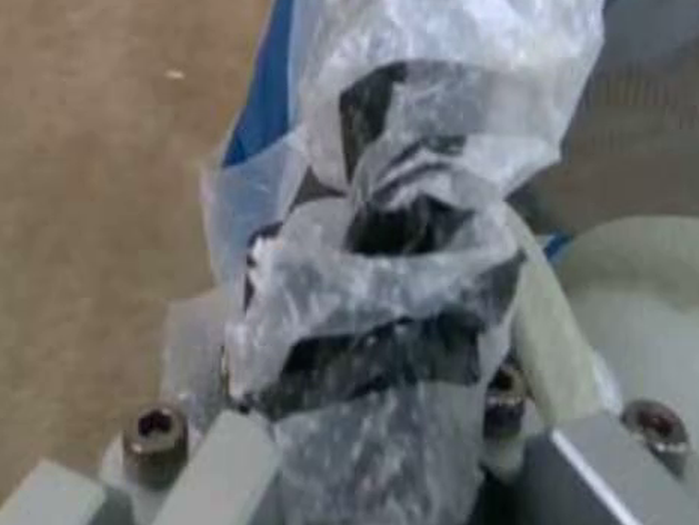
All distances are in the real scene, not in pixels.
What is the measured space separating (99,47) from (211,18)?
0.251 ft

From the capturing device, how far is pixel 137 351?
14.98 inches

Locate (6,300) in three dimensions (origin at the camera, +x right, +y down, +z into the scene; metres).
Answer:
(-0.179, 0.015, 0.367)

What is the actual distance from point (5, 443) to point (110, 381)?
0.055 m

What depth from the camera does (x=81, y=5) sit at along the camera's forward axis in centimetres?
44.9

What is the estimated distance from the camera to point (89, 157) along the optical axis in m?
0.412

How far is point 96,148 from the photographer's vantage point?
1.364 ft

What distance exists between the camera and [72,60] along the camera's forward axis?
0.432m

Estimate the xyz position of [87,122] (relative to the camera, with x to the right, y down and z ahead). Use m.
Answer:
(-0.156, -0.062, 0.421)

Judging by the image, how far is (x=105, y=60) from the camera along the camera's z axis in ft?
1.442

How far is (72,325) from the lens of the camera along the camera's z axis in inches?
14.71

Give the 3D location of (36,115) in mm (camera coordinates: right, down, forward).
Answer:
(-183, -65, 411)

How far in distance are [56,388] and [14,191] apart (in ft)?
0.299

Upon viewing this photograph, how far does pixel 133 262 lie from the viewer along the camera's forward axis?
0.398m

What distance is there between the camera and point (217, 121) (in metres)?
0.451
